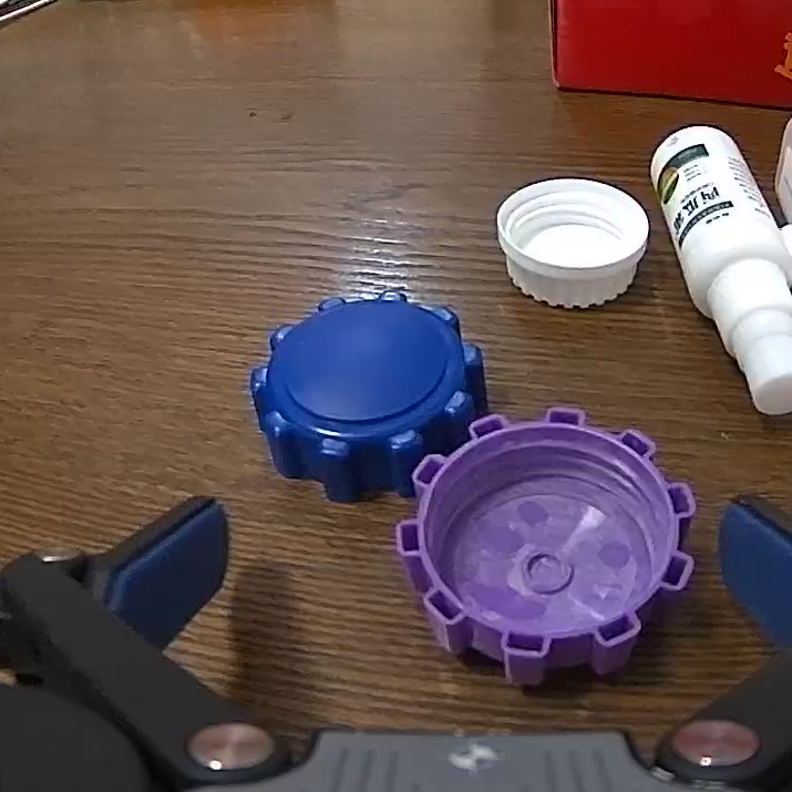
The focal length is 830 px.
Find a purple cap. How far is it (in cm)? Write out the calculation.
Location: (546, 551)
Endpoints: (416, 499), (676, 595)
Span in pixels = √((676 - 416)² + (595 - 499)²) = 277 px
True span ≈ 5.0 cm
Depth = focal length × true span / span in pixels = 830 × 5.0 / 277 = 15.0 cm
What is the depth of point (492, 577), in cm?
15.5
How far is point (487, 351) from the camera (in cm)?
21.0
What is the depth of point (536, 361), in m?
0.207
